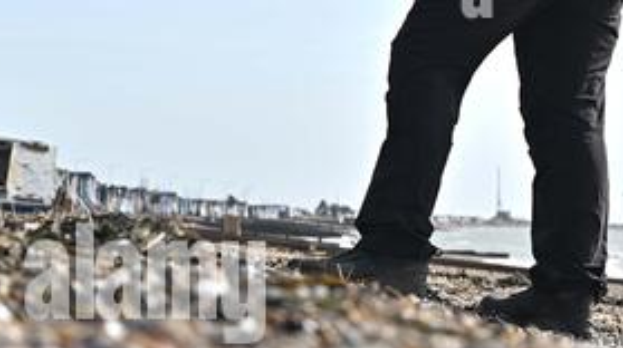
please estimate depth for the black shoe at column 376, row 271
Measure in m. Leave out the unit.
3.26
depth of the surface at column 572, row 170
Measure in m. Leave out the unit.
3.26
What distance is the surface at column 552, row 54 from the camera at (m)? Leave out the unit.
3.31
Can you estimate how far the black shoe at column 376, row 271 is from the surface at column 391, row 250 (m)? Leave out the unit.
0.07
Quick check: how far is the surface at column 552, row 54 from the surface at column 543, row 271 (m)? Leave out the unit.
0.47
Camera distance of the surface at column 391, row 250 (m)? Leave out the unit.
3.30
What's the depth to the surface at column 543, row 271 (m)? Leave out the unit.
3.28
